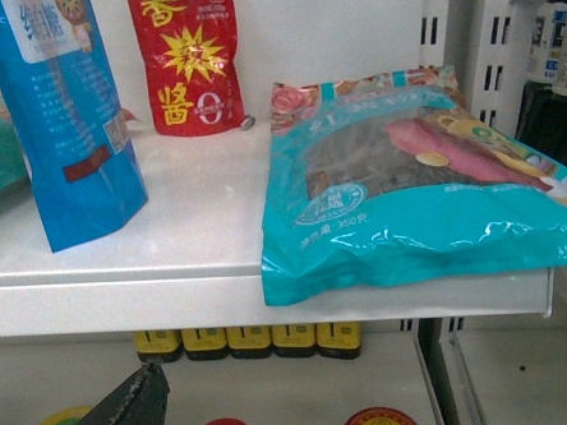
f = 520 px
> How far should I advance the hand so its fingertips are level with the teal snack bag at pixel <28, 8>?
Approximately 0.222m.
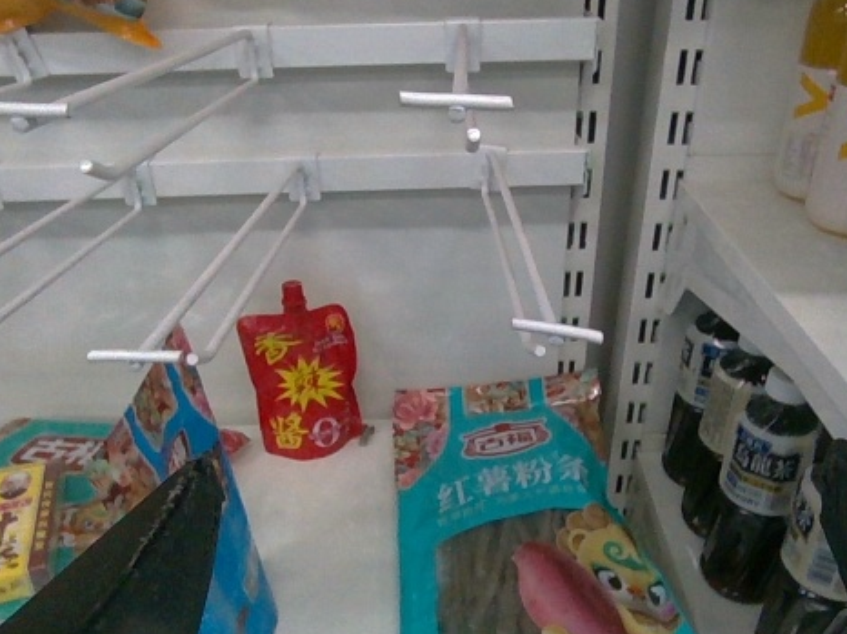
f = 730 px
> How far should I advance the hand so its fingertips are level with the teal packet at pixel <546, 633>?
Approximately 0.220m.
